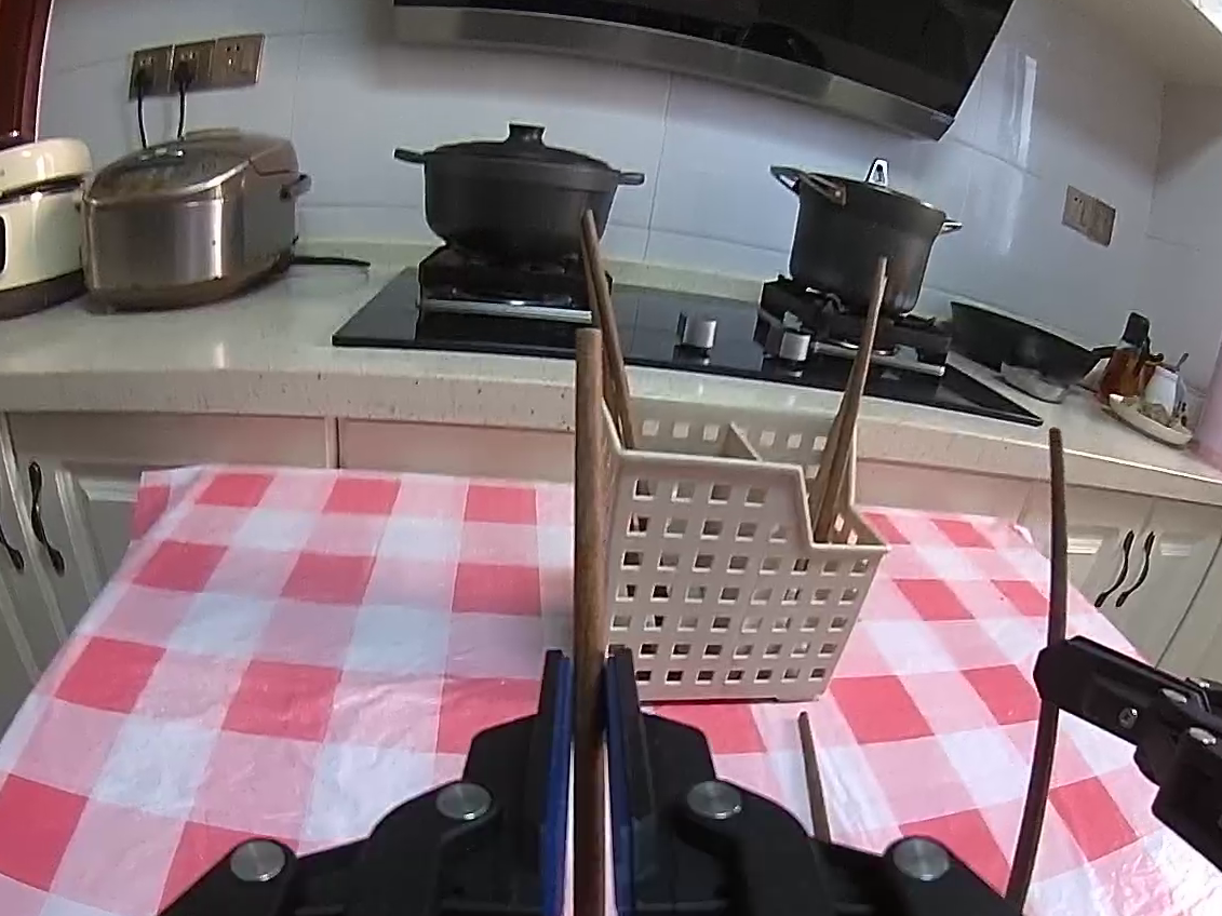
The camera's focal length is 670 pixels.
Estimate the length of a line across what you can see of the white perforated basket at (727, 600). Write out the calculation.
Real size ~ 15.8 cm
Edges: (745, 413), (746, 699)
Size in the image = sqrt((746 - 745)**2 + (699 - 413)**2) = 286 px
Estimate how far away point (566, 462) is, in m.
0.569
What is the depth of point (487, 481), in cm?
56.7
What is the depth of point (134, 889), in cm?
19.6
